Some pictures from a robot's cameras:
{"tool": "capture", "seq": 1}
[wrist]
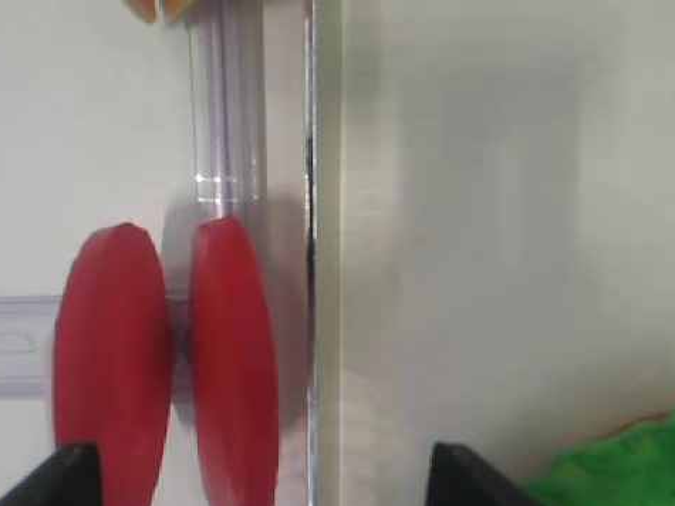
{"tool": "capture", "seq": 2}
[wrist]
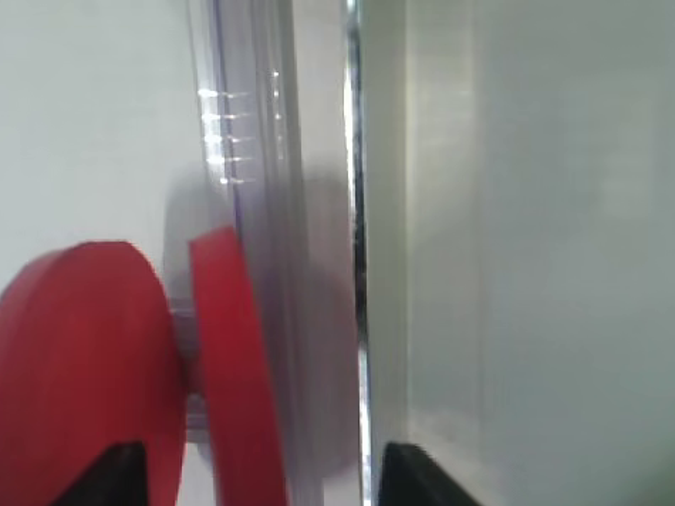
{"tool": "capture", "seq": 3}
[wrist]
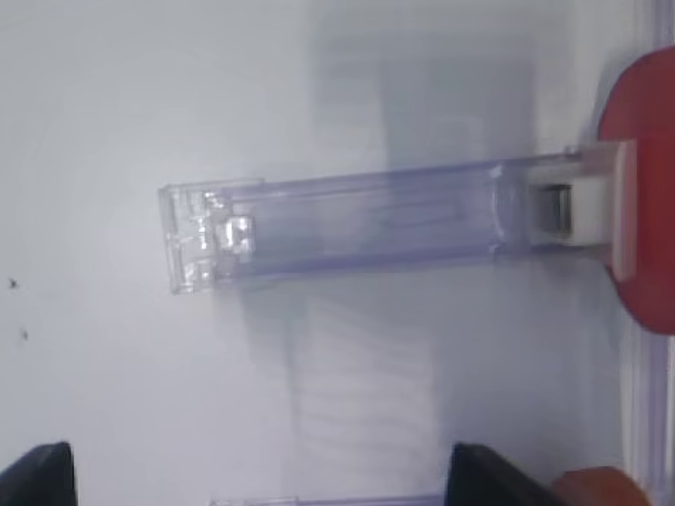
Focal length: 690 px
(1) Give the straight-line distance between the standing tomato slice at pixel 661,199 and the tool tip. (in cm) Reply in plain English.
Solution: The straight-line distance between the gripper tips and the standing tomato slice at pixel 661,199 is 13.6 cm.
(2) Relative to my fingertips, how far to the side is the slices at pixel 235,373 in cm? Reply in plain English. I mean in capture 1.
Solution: I need to move sideways to line up with the slices at pixel 235,373, and the move is 0.6 cm left.
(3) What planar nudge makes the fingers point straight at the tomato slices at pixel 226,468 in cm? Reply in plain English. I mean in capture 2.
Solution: To aim the arm at the tomato slices at pixel 226,468, jog it 0.6 cm left and 1.3 cm up.
